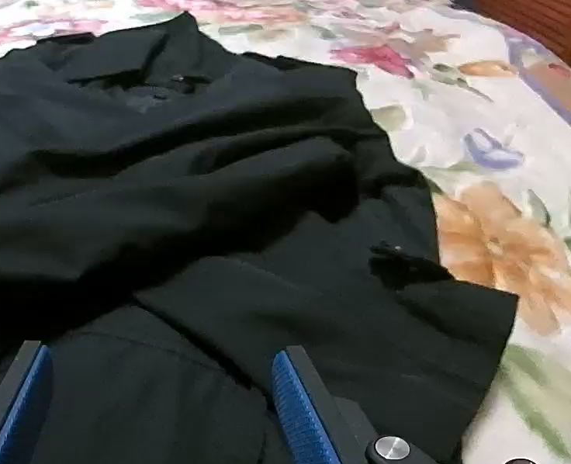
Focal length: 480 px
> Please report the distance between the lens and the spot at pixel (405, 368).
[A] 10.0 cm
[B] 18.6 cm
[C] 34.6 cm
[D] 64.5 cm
B
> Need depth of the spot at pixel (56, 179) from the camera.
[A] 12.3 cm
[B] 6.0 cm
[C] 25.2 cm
C
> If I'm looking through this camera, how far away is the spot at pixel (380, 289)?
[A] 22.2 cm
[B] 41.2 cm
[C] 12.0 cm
A
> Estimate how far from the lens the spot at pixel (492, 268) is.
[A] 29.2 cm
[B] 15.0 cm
A
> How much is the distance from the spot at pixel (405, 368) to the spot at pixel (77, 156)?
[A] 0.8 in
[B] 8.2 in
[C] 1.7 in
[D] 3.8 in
B
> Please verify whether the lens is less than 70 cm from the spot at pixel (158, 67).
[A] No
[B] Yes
B
